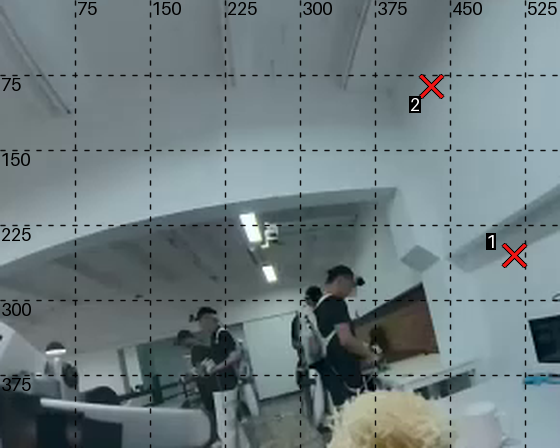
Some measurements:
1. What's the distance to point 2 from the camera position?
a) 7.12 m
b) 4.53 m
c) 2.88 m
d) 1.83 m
d) 1.83 m
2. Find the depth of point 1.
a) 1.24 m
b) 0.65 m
a) 1.24 m
